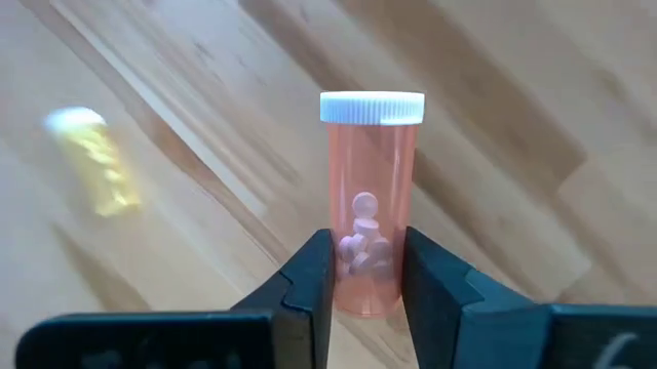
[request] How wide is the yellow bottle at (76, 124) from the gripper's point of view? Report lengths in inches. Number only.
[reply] 1.3
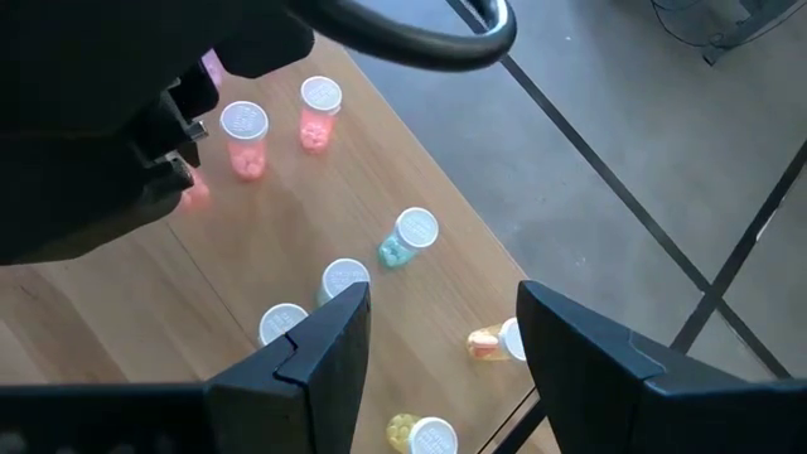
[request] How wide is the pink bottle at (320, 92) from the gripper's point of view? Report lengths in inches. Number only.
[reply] 1.0
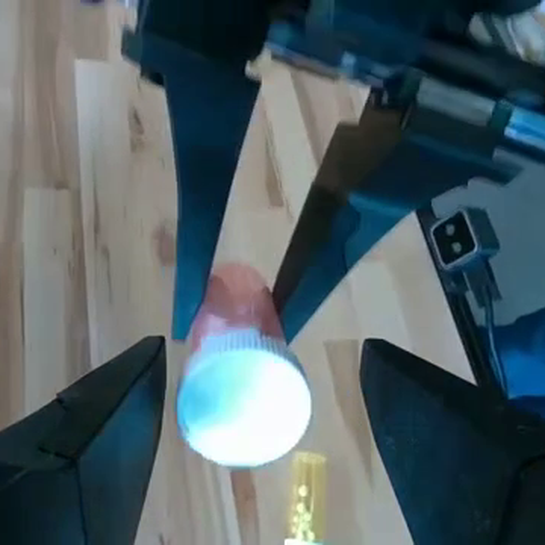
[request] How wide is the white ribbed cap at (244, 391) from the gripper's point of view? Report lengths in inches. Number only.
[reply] 1.1
